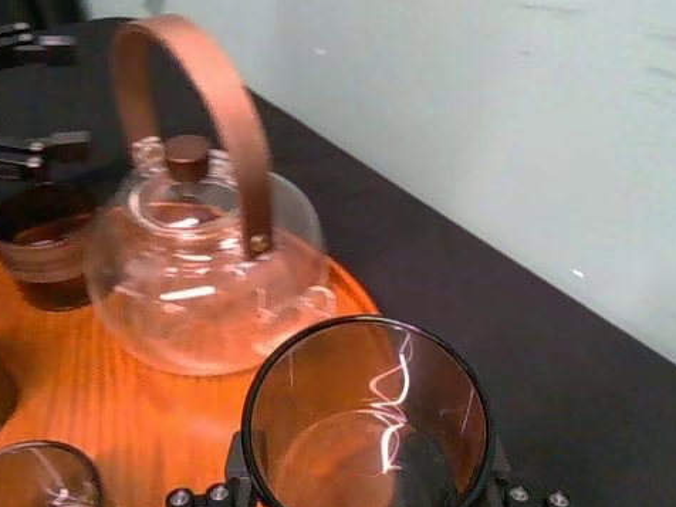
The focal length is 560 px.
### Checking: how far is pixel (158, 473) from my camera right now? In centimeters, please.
28.7

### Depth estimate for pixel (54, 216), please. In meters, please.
0.390

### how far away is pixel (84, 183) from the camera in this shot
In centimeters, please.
49.5

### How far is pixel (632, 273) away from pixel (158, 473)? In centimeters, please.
31.2

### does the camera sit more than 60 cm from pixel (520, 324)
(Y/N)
N

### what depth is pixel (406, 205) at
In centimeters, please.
47.8

